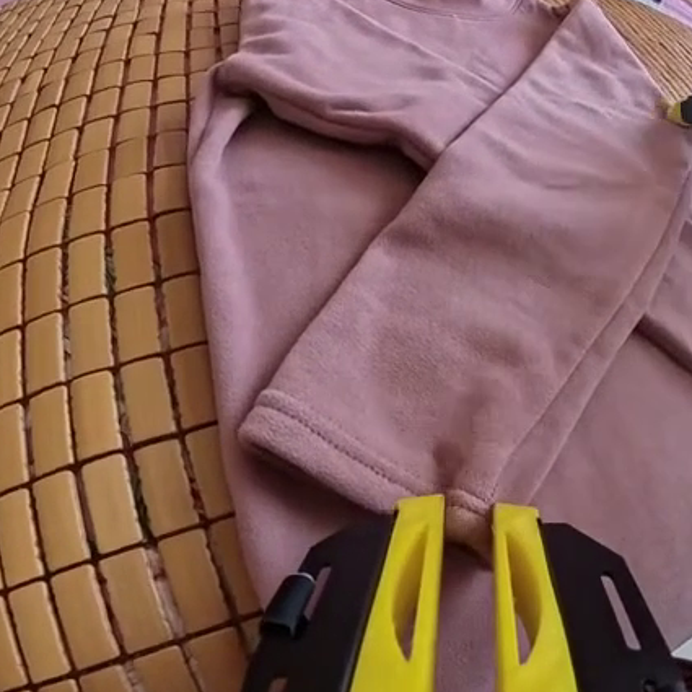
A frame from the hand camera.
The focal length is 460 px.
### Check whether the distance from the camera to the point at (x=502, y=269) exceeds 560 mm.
no

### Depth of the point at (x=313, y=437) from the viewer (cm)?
18 cm

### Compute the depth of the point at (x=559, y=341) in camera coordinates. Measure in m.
0.22 m

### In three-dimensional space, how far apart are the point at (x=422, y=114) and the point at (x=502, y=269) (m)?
0.12 m

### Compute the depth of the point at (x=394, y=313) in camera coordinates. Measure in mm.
218 mm

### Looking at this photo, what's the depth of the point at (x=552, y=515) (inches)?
7 in

